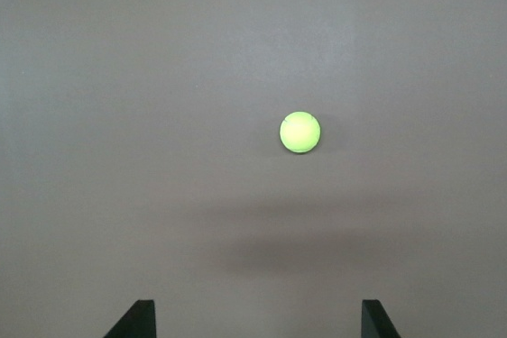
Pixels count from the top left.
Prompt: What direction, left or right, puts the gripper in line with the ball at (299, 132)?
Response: Right

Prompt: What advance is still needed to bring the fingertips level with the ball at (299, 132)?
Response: Around 40.4 cm

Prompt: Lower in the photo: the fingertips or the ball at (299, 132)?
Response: The fingertips

